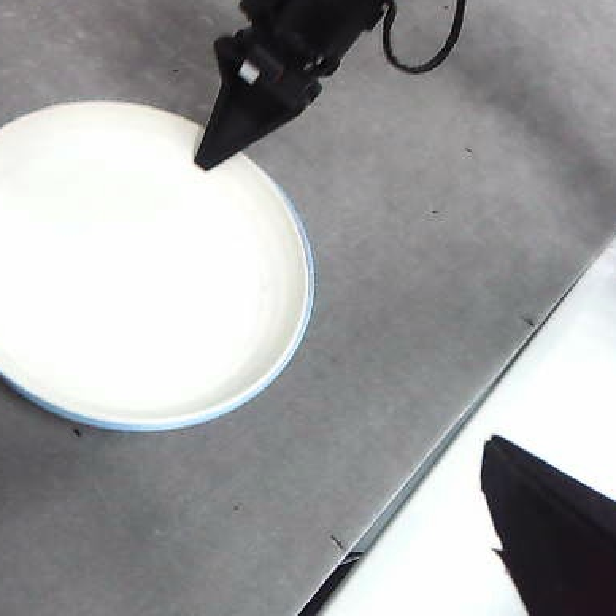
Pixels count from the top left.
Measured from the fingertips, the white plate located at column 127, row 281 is thirty-two centimetres away.
